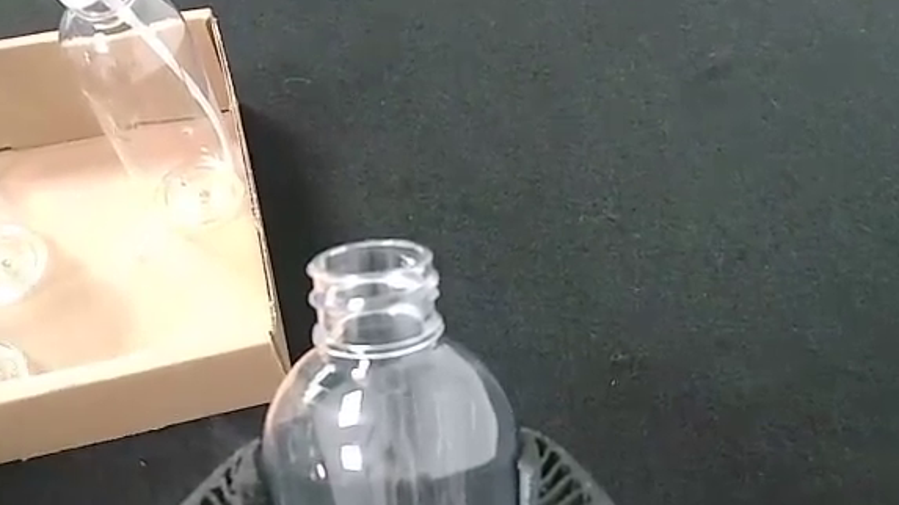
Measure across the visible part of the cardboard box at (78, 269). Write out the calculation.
Physical span ≈ 16.8 cm
Edge pixels: (35, 36), (110, 438)
Span in pixels = sqrt((110 - 35)^2 + (438 - 36)^2) = 409 px
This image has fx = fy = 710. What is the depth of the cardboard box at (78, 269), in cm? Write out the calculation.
Distance from the camera = focal length * physical span / span in pixels = 710 * 16.8 / 409 = 29.2 cm
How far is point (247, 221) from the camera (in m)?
0.302
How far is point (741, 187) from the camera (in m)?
0.303
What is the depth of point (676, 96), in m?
0.323
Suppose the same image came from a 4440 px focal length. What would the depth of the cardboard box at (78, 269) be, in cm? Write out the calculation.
Distance from the camera = focal length * physical span / span in pixels = 4440 * 16.8 / 409 = 182.4 cm
